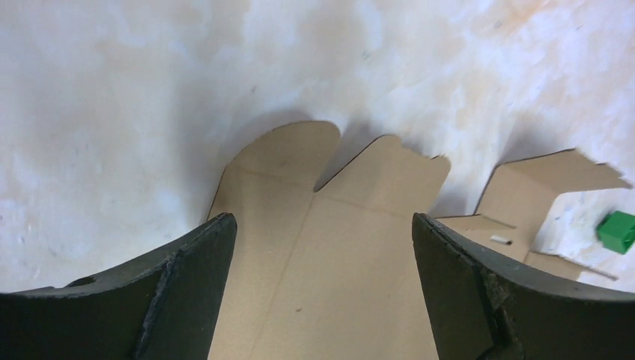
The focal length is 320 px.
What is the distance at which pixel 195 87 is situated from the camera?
0.142 m

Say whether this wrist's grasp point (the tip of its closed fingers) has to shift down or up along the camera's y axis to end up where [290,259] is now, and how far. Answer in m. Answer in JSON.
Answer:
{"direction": "down", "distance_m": 0.026}

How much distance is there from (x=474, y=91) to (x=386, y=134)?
0.240ft

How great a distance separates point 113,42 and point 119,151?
4.3 cm

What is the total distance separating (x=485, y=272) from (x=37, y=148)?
16.2cm

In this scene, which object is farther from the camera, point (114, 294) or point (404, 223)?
point (404, 223)

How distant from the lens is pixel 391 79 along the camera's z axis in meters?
0.183

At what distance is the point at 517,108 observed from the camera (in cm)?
23.5

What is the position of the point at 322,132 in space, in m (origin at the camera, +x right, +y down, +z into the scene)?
(0.000, -0.025, 0.171)

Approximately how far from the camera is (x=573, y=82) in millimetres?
254

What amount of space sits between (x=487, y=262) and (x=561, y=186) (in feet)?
0.782

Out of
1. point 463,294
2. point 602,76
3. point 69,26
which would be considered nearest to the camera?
point 463,294

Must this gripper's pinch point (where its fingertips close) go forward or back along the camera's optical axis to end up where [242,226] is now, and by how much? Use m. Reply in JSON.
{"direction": "forward", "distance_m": 0.019}

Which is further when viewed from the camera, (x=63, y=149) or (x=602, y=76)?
(x=602, y=76)

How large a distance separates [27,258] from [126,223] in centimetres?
3.9

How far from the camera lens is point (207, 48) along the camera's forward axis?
0.458ft

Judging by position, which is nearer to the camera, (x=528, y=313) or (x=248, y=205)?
(x=528, y=313)

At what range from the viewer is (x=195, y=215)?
15.8cm

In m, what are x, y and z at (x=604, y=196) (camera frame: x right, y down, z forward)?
(0.291, 0.017, 0.329)

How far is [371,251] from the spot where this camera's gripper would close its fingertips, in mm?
77

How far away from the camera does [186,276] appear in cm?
9.7

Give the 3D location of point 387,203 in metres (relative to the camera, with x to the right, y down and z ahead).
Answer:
(0.041, 0.015, 0.207)

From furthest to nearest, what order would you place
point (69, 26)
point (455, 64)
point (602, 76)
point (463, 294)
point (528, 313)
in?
point (602, 76) → point (455, 64) → point (69, 26) → point (463, 294) → point (528, 313)

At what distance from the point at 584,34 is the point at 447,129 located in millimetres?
145

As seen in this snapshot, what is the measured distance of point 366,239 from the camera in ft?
0.684

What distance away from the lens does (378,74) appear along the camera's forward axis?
17.9 cm

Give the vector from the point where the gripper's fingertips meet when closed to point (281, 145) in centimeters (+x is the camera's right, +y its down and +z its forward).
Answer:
(-2.1, -3.7, 1.5)
